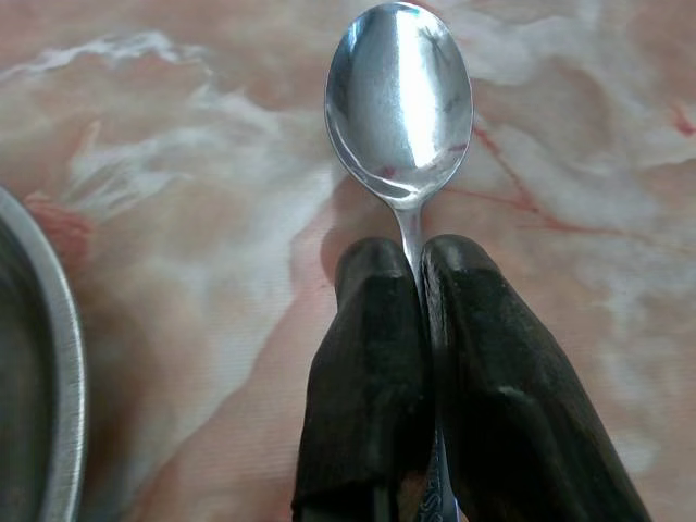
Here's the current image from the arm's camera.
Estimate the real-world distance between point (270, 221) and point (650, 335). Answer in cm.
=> approx. 13.4 cm
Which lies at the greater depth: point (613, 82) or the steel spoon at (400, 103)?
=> point (613, 82)
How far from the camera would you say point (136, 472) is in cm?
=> approx. 11.1 cm
